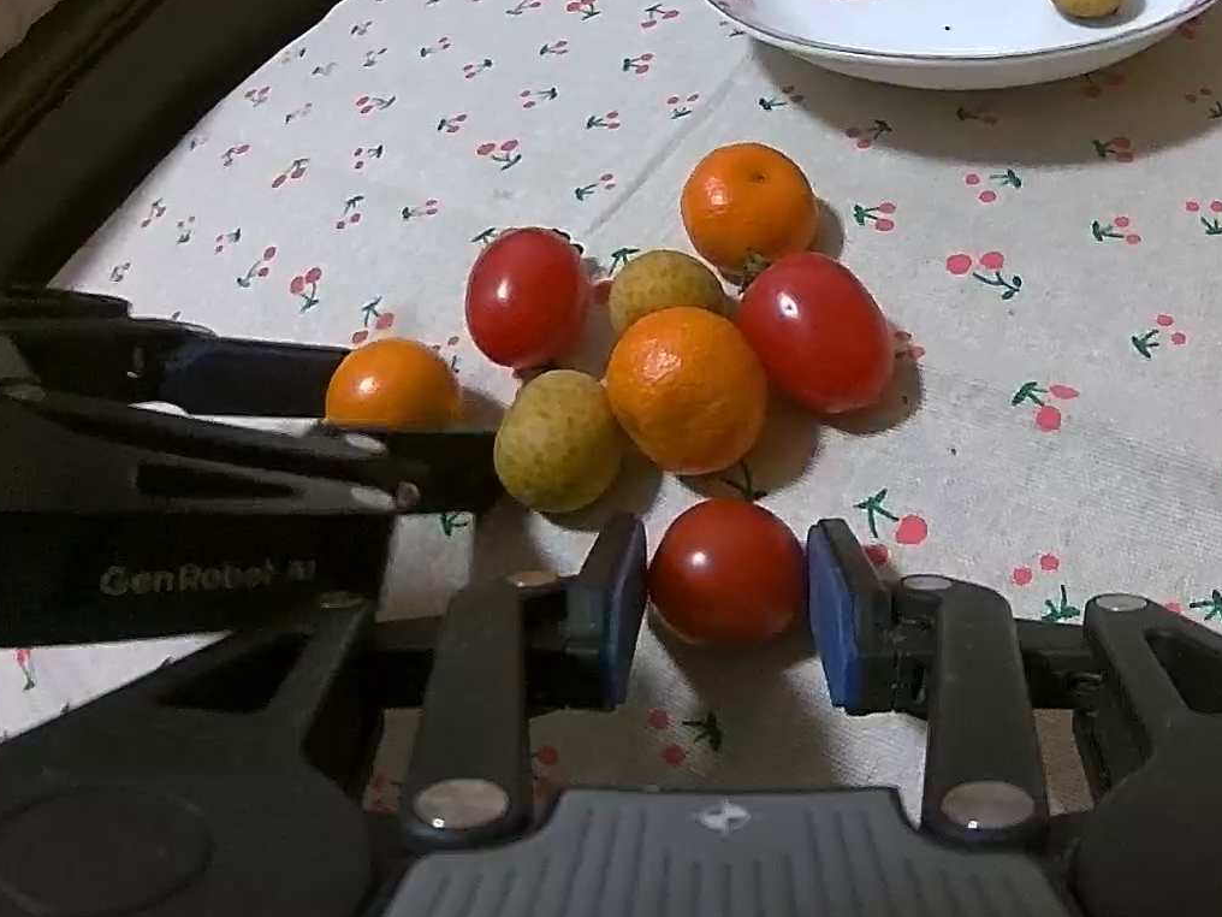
To slide the red tomato at column 824, row 344 until it touches the tan round fruit at column 557, row 442, which way, left or right, must the red tomato at column 824, row 344 be pushed as seen in the image?
=> Left.
For someone standing behind the camera and facing the same way, is the tan round fruit at column 557, row 442 to their left or right of the red tomato at column 824, row 344?
=> Left.
